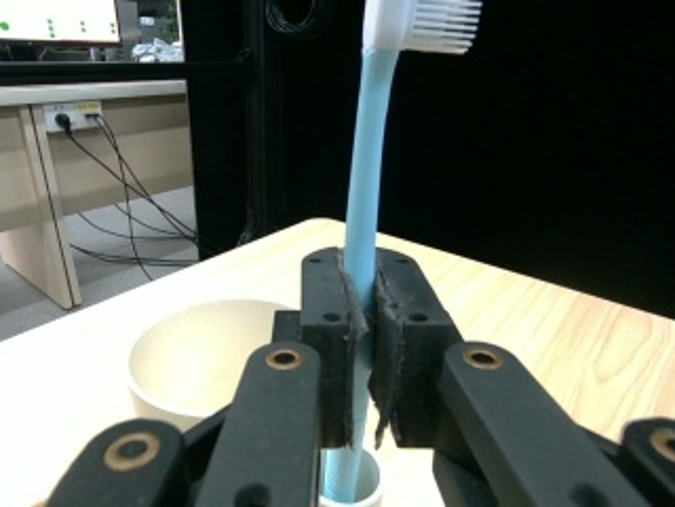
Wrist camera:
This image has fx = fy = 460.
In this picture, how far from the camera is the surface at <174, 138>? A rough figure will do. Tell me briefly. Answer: The surface at <174, 138> is at a depth of 164 cm.
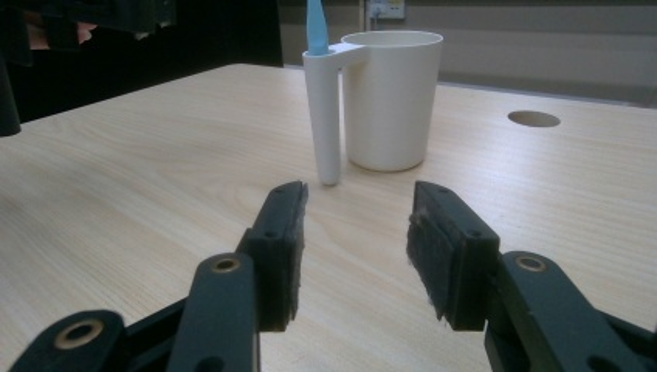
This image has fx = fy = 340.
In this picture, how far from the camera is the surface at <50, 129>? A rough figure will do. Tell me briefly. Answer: The surface at <50, 129> is at a depth of 40 cm.
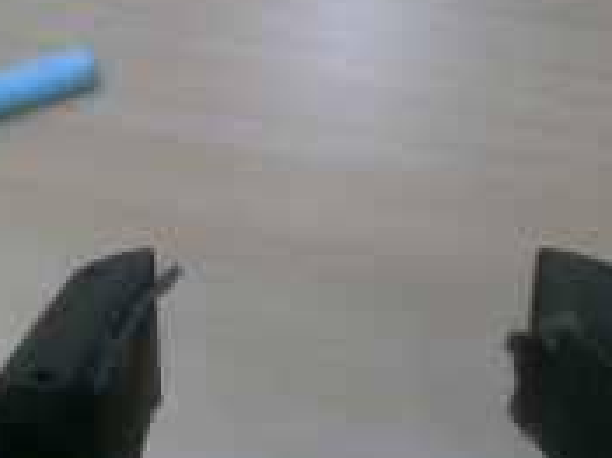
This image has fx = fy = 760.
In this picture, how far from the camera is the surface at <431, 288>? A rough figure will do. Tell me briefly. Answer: The surface at <431, 288> is at a depth of 17 cm.
